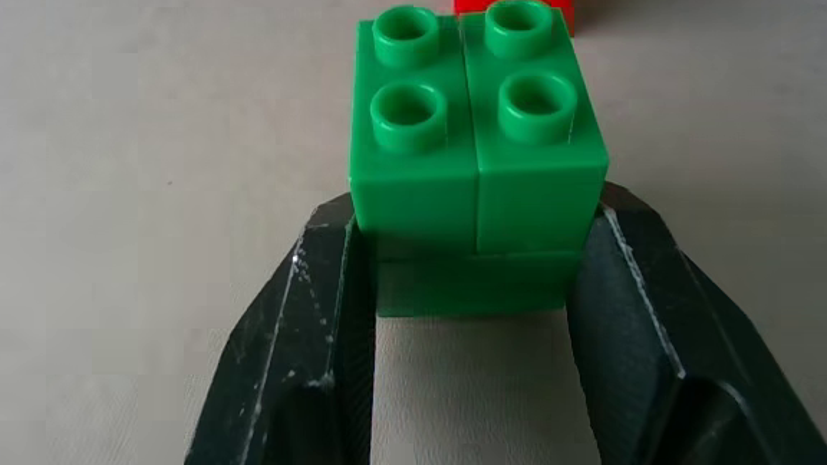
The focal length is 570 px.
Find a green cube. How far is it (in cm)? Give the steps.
Pixel: (543, 157)
Endpoints: (474, 129), (594, 121)
Size in the image = sqrt((594 - 474)^2 + (129 - 121)^2) = 120 px
True size ≈ 1.6 cm
Distance = focal length * true size / size in the image = 570 * 1.6 / 120 = 7.6 cm
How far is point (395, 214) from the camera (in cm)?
7.5
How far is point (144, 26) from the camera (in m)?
0.174
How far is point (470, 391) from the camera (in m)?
0.084
